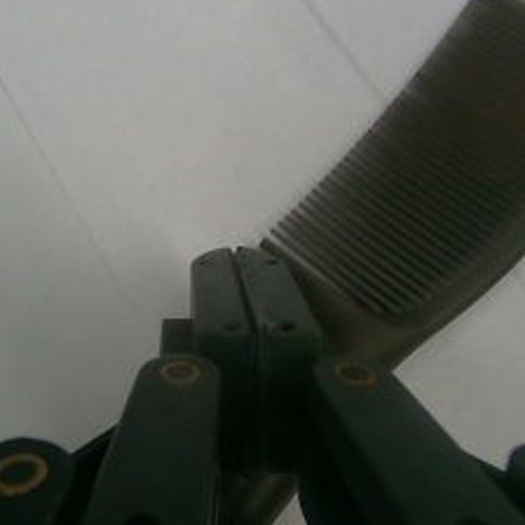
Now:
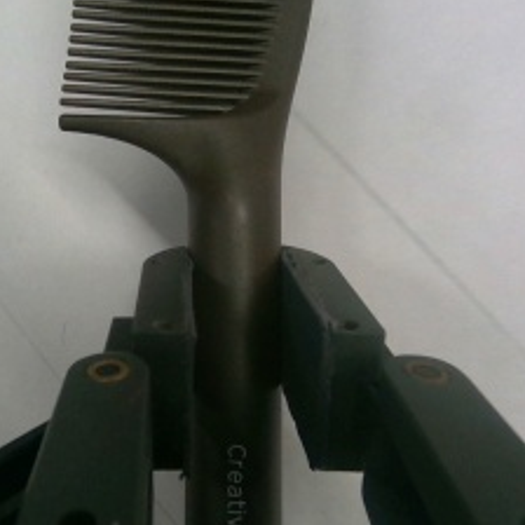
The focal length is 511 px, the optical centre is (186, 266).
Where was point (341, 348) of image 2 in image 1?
on the gripper
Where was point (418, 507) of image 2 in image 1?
on the gripper
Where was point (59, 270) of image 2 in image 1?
hidden
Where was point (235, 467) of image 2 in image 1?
moved
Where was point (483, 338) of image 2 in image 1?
out of view
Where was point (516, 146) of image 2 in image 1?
out of view
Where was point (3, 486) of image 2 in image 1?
on the gripper
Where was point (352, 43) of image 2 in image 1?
out of view
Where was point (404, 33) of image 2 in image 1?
out of view
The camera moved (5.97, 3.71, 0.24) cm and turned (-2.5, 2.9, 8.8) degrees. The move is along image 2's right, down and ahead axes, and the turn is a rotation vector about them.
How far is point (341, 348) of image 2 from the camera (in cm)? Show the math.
Match in image 1: it moves with the camera, so can't triangulate
Depth by eye: about 7.1 cm
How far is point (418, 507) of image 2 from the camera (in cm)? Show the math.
Match in image 1: it moves with the camera, so can't triangulate
Depth by eye: about 5.7 cm
